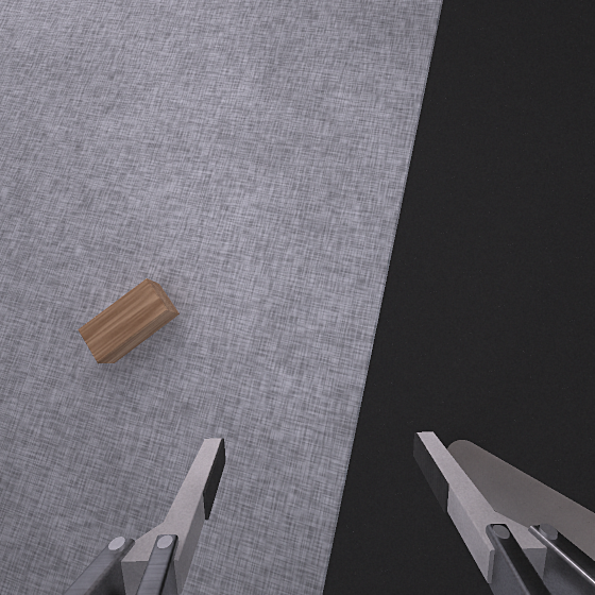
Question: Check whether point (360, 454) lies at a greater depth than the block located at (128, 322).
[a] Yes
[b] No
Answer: a

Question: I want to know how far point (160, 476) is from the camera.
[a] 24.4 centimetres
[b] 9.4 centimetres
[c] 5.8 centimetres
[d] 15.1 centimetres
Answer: a

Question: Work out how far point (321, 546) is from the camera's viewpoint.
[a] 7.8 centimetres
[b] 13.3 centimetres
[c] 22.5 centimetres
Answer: c

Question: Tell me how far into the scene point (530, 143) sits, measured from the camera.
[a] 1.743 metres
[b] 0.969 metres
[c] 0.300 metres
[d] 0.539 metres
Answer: b

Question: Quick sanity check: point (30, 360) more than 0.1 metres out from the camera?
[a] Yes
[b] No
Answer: a

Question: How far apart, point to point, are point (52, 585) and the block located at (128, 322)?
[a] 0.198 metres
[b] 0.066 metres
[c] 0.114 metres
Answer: a

